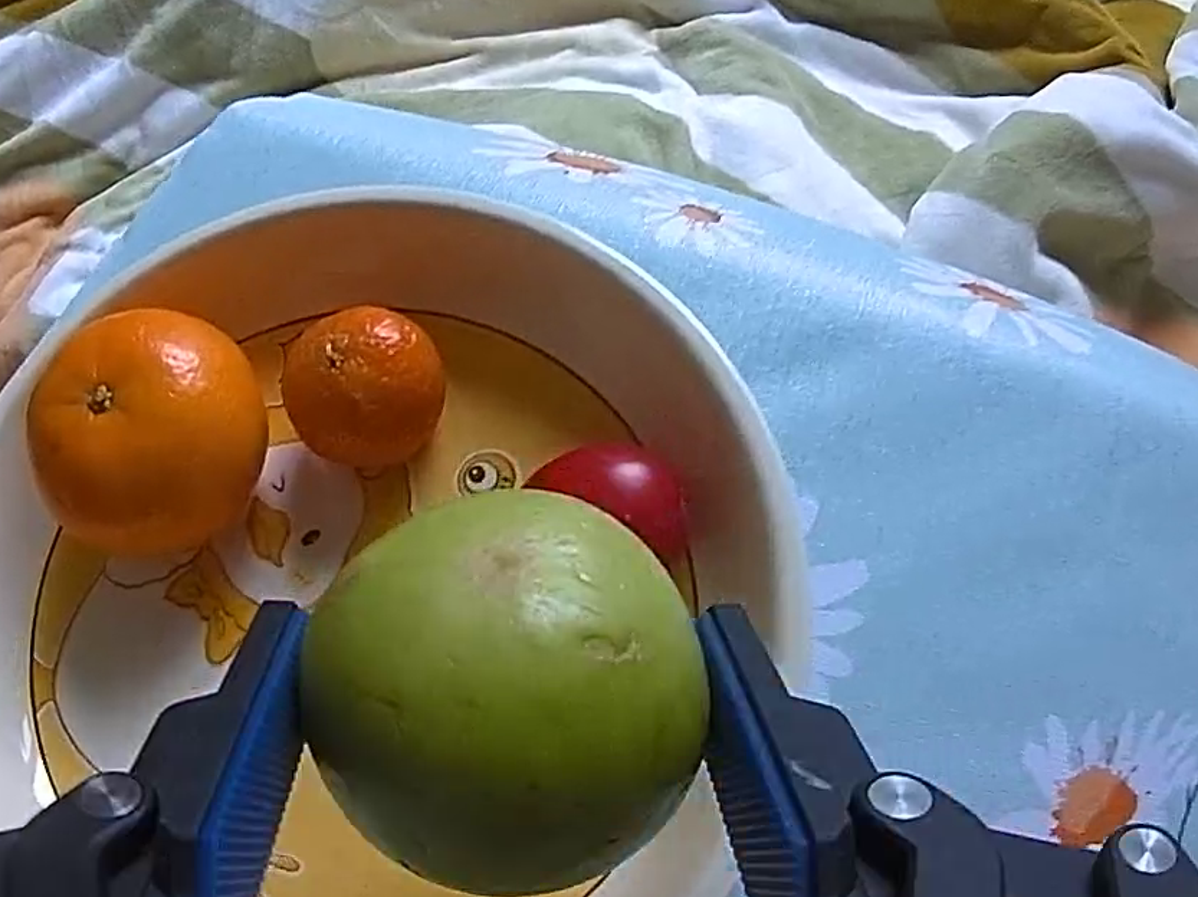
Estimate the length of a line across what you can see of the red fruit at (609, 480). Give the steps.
Physical size ≈ 2.8 cm
Endpoints: (561, 454), (686, 522)
Size in the image = √((686 − 561)² + (522 − 454)²) = 142 px
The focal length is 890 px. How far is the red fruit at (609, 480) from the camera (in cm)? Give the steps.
Distance from the camera = focal length × physical size / size in the image = 890 × 2.8 / 142 = 17.5 cm
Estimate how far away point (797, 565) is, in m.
0.150
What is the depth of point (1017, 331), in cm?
20.2
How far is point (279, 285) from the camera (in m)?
0.218
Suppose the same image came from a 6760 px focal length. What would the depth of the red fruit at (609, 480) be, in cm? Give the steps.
Distance from the camera = focal length × physical size / size in the image = 6760 × 2.8 / 142 = 133.3 cm
